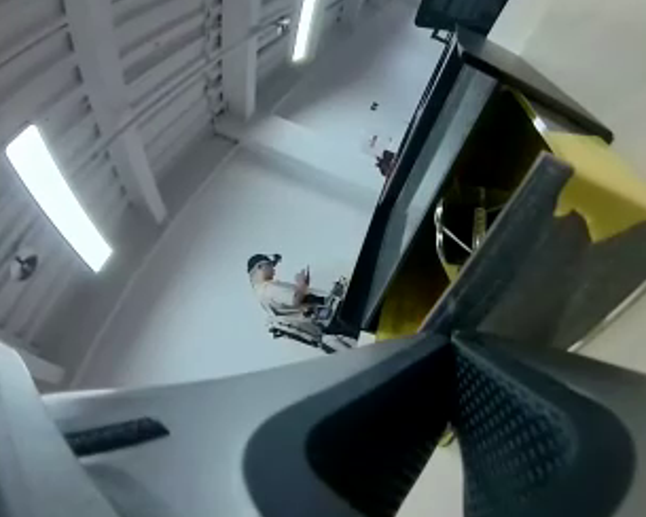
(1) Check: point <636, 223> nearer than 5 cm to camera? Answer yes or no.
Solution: No
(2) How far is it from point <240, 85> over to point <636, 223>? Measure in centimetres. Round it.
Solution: Approx. 396 cm
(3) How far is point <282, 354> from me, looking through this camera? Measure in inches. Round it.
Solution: Approx. 120 in
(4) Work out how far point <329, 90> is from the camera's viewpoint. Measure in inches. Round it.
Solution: Approx. 161 in
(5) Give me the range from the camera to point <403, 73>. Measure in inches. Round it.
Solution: Approx. 159 in
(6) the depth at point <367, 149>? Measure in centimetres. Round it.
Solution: Approx. 387 cm
